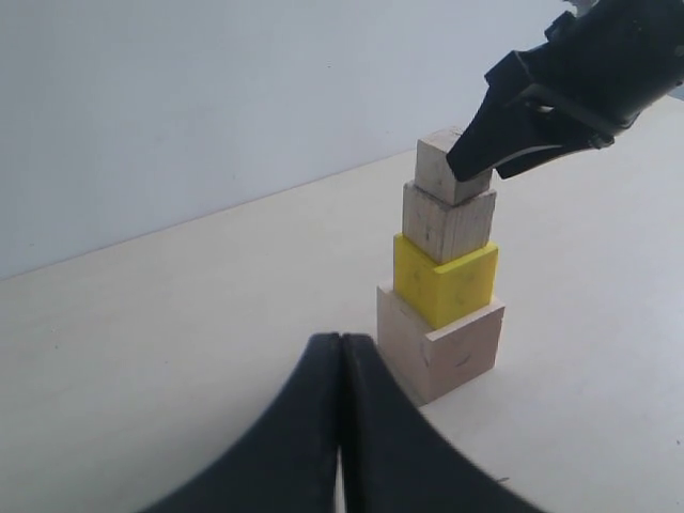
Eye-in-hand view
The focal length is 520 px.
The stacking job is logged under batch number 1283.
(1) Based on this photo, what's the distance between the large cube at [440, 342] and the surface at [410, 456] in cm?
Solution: roughly 33.1 cm
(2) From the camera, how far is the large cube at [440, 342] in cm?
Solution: roughly 39.1 cm
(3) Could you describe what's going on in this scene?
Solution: Four blocks are piled up on a pale surface, with three plain wood-toned ones and a yellow one second from the bottom. A black gripper reaches in from the upper right and is at the topmost block. A dark, blurry shape sits at the bottom edge of the view, and a plain grey backdrop is behind.
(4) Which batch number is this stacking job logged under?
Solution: It is logged under batch number 1283.
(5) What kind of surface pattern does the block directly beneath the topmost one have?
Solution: Natural wood grain
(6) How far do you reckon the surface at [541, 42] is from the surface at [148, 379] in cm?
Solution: roughly 71.9 cm
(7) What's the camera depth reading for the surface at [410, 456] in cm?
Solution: roughly 7.1 cm
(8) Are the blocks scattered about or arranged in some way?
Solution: Stacked in a tower
